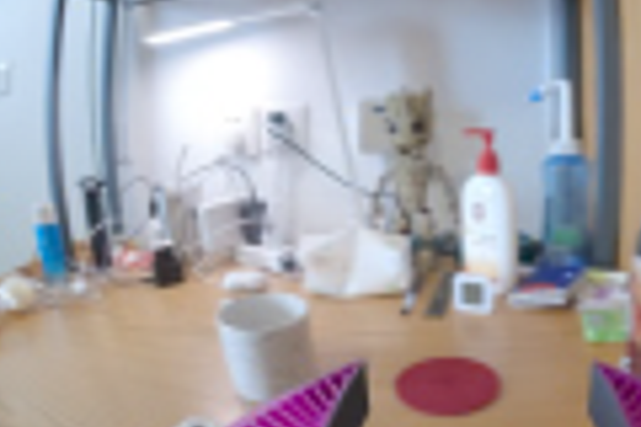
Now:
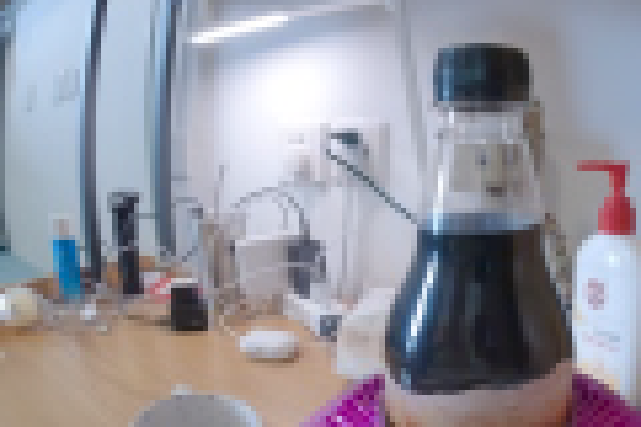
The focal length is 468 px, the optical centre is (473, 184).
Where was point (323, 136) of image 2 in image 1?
[256, 117]
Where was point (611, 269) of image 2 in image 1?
[487, 196]
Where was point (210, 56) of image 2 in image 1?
[151, 53]
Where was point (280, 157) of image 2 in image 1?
[219, 136]
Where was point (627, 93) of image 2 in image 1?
[491, 78]
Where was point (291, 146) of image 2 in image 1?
[228, 126]
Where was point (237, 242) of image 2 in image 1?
[200, 208]
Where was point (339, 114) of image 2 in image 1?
[270, 99]
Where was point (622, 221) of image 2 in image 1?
[491, 166]
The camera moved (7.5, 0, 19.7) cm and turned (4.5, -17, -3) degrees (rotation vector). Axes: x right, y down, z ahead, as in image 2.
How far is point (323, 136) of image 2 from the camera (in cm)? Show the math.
Match in image 1: (256, 117)
Lens distortion: too large to triangulate
Depth by eye ≈ 64.4 cm
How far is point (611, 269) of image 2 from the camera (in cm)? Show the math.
Match in image 1: (487, 196)
Lens distortion: too large to triangulate
Depth by eye ≈ 32.7 cm
